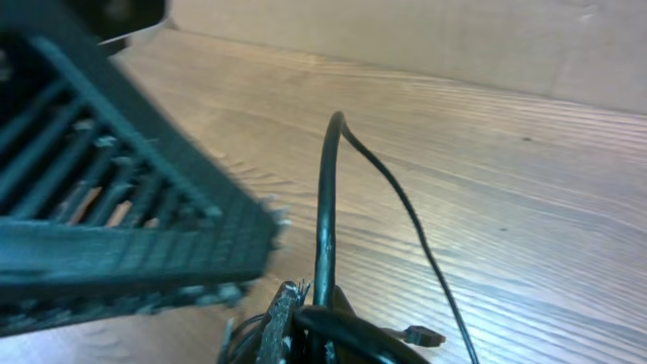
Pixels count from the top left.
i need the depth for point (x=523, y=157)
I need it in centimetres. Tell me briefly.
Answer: From the lens, point (x=523, y=157) is about 39.8 centimeters away.
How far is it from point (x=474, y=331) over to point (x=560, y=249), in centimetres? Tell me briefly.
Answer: The segment joining point (x=474, y=331) and point (x=560, y=249) has a length of 12.4 centimeters.
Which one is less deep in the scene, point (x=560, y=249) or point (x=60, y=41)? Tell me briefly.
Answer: From the camera's viewpoint, the closer of point (x=560, y=249) and point (x=60, y=41) is point (x=60, y=41).
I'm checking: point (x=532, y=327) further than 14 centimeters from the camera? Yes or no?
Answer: Yes
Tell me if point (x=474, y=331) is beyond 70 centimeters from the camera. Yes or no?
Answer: No
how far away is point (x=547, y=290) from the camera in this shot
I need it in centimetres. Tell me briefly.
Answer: The distance between the lens and point (x=547, y=290) is 31.6 centimeters.
